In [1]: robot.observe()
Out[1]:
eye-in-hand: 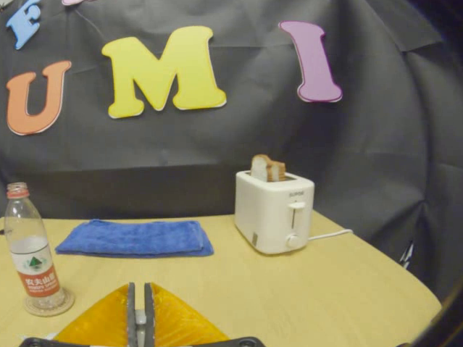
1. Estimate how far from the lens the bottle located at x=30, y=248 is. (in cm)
20.5
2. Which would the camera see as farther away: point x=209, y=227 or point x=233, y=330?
point x=209, y=227
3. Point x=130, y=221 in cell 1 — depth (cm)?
65.9
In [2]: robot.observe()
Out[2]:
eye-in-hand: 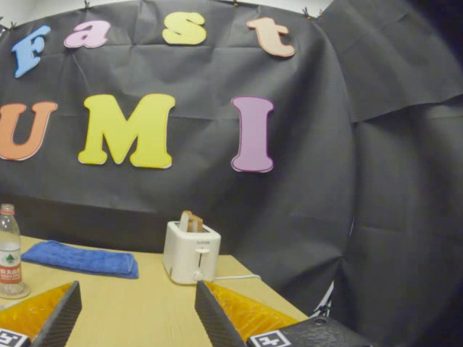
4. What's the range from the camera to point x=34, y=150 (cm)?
69.3
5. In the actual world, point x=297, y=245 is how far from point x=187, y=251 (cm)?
45.5
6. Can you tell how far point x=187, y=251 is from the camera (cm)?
56.8
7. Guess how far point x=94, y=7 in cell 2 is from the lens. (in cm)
85.6
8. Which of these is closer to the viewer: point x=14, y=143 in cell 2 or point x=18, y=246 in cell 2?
point x=18, y=246 in cell 2
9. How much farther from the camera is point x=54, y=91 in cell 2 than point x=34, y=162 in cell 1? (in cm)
16.1
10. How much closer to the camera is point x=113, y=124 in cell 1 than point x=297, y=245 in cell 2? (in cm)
18.2
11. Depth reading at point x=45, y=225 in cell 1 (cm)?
56.1
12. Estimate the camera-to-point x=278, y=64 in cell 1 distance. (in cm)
62.0
